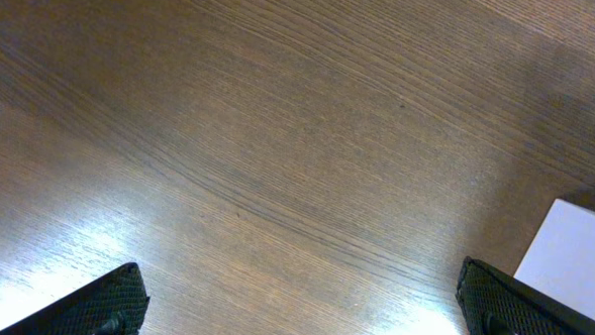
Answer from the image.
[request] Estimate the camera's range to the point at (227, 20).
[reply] approx. 0.309 meters
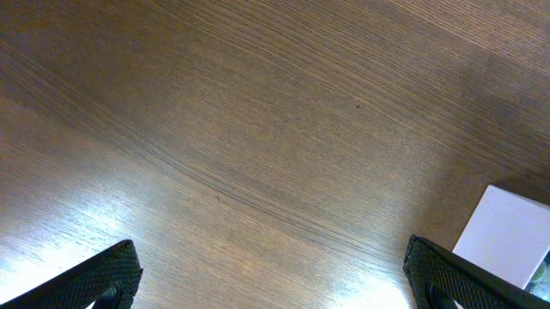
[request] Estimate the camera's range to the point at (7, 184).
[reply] approx. 0.365 meters
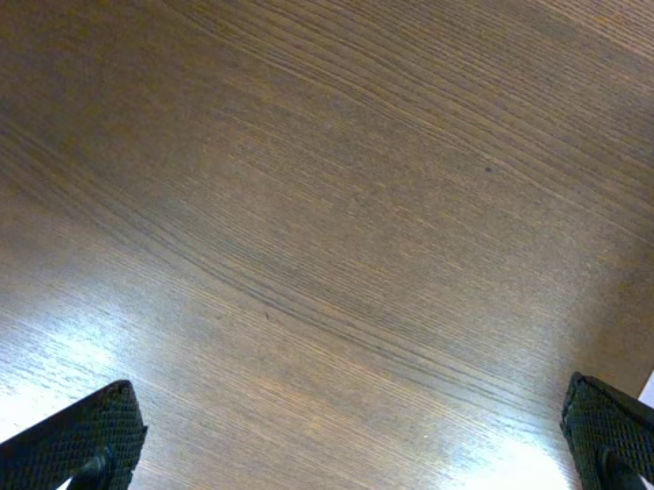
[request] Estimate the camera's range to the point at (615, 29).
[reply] approx. 0.273 meters
